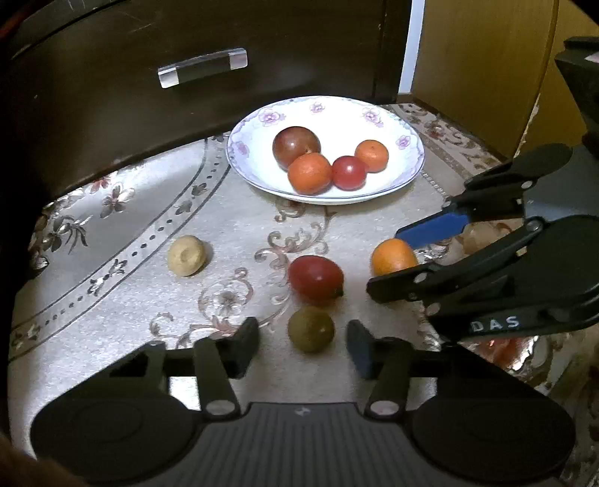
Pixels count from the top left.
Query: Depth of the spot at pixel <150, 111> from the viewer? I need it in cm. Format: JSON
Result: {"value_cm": 23.0}
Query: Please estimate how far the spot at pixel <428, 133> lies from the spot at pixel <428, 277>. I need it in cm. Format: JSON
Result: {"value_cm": 26.4}
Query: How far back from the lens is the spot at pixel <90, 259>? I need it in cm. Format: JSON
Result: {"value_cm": 19.1}
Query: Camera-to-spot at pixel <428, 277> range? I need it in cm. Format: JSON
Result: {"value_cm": 12.4}
